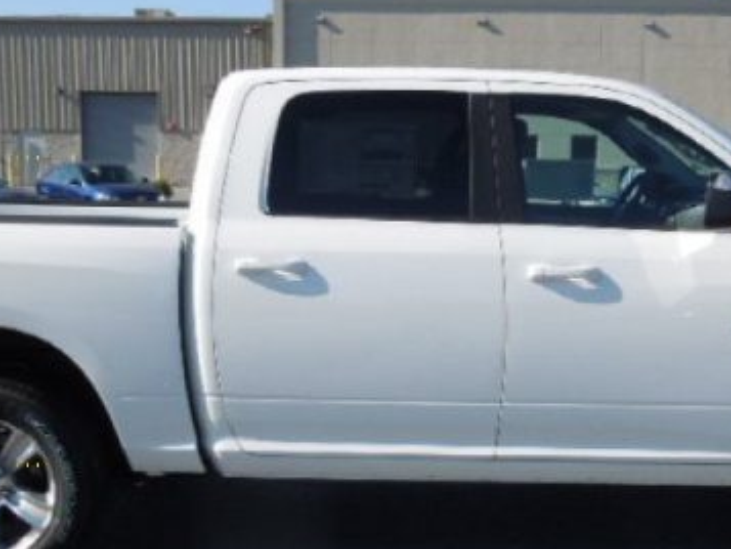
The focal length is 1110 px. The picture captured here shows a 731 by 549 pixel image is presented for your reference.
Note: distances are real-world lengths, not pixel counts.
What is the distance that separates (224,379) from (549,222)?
1367 mm

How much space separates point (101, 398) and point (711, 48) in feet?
122

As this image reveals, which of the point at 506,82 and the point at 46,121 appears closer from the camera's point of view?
the point at 506,82

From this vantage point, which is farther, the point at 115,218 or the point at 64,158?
the point at 64,158

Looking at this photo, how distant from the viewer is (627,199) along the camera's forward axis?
4271 millimetres

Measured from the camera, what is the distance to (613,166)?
4.32 m

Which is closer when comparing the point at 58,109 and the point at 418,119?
the point at 418,119

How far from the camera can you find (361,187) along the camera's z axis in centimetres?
432

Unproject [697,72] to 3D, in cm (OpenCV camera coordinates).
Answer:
(1140, -689, 3821)

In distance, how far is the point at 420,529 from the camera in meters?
5.03

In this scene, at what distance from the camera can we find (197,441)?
4317 millimetres

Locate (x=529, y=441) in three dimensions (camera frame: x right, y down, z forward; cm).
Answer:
(63, 64, 420)

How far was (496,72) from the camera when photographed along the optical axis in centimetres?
448

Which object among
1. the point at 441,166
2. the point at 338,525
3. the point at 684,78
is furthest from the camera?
the point at 684,78

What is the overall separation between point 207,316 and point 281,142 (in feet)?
2.41

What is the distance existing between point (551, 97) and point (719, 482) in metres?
1.64

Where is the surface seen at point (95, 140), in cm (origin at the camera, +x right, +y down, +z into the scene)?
(-1032, -508, 4385)

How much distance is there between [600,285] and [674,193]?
0.52 meters

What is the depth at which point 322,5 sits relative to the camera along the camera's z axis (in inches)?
1525

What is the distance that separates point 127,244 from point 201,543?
1477 millimetres

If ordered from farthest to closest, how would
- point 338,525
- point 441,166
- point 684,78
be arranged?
point 684,78 → point 338,525 → point 441,166

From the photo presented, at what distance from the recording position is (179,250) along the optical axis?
4224mm

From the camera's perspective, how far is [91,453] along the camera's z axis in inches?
171
